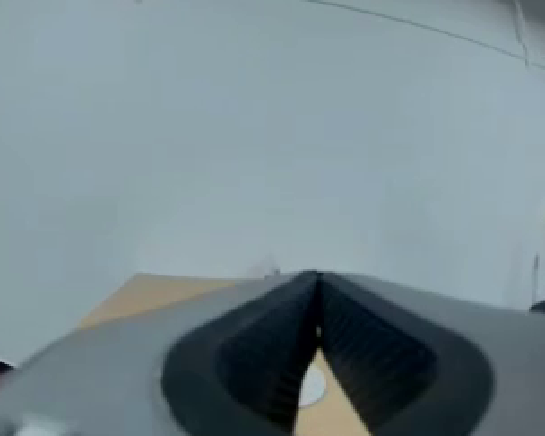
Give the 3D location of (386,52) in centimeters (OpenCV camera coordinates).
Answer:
(55.3, -78.1, 106.6)

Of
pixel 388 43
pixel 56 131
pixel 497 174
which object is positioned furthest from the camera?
pixel 497 174

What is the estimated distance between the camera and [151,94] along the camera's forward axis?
3.217 feet

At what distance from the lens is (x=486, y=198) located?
1.227m

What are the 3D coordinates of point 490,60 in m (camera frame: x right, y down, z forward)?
(1.336, -0.889, 1.141)

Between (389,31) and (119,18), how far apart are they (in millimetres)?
1315

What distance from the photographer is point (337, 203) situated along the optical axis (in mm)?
1126

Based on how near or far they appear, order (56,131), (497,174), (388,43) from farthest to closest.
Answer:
1. (497,174)
2. (388,43)
3. (56,131)

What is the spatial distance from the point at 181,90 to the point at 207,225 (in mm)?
551

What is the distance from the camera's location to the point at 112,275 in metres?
1.054

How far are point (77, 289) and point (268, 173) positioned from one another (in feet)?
3.042

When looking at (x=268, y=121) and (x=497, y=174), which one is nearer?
(x=268, y=121)

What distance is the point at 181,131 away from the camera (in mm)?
1017

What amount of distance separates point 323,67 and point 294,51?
0.149 meters

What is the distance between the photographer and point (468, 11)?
1098 mm

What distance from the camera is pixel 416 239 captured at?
3.916 feet

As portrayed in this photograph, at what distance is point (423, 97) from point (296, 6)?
2.559ft

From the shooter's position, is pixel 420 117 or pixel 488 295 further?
pixel 488 295

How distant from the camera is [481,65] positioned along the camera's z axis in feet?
3.730

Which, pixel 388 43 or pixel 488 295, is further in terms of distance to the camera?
pixel 488 295

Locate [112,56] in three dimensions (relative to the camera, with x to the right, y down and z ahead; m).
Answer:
(-0.708, -0.637, 0.935)

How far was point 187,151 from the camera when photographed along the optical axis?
102.9 cm

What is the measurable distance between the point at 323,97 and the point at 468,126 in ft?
2.760
